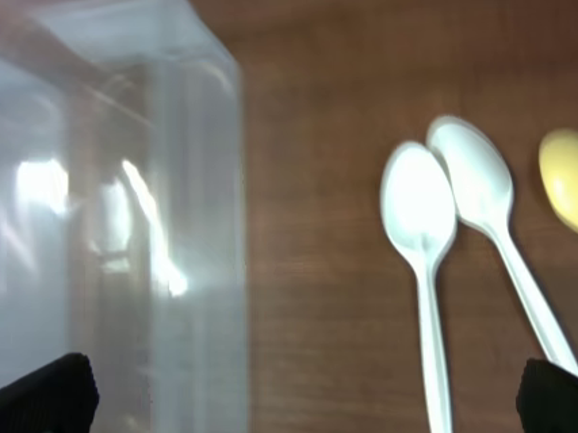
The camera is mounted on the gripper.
**Question:** How far back from the lens is the white plastic spoon at (479, 176)?
(1) 23 cm
(2) 11 cm
(3) 50 cm
**Answer:** (1) 23 cm

**Question:** lateral offset of the pale spoon at (420, 214) from the gripper fingers?
(1) 6 cm left
(2) 6 cm right
**Answer:** (2) 6 cm right

**Question:** With respect to the gripper, is the white plastic spoon at (479, 176) located on the left or on the right?
(1) right
(2) left
**Answer:** (1) right

**Question:** Along the approach direction, how far must the gripper still advance to reach the pale spoon at (420, 214)?
(1) 4 cm
(2) 15 cm
(3) 8 cm
**Answer:** (2) 15 cm

